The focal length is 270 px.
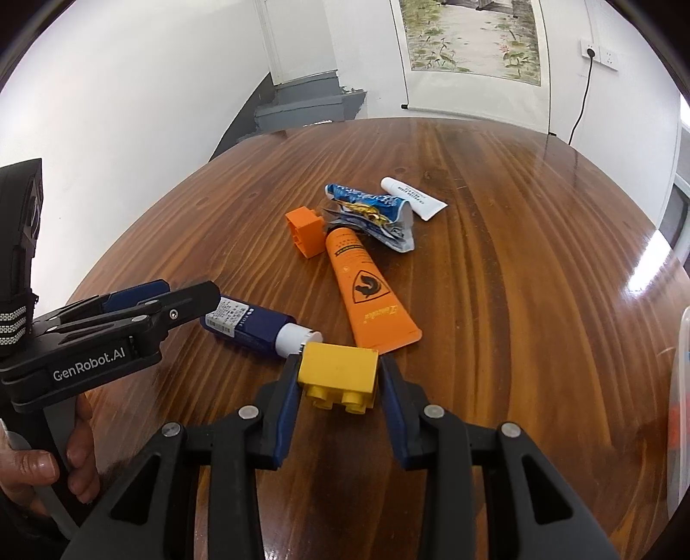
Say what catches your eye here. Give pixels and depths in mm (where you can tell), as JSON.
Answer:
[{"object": "orange tube", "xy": [366, 289], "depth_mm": 161}, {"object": "white tube", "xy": [414, 198]}, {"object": "yellow toy brick", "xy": [338, 373], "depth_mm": 104}, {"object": "orange brick", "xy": [305, 231], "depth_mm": 200}, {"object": "crumpled blue wrapper", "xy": [371, 211], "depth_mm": 192}, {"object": "white cap", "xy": [295, 340], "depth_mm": 140}]

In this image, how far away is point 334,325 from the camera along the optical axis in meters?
0.17

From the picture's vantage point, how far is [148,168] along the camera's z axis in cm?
118.6

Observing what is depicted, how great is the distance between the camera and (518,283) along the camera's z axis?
0.531ft

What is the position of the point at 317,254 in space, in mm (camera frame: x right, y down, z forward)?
(-18, -34, 219)

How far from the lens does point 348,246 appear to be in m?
0.18

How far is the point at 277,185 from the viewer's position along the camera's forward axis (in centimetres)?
34.8

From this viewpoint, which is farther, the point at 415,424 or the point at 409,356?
the point at 409,356

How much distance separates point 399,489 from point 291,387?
0.07 m

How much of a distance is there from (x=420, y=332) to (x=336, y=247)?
0.277ft

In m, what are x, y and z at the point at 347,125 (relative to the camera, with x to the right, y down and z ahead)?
(0.022, -0.437, 0.584)

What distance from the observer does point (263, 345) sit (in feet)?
0.47

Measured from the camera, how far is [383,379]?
0.10m

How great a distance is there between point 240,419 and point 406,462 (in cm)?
5.2

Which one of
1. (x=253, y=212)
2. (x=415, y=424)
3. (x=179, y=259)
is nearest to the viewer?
(x=415, y=424)

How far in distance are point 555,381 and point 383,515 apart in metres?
0.12

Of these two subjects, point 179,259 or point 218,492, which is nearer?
point 218,492

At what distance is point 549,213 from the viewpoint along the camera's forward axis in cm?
21.3
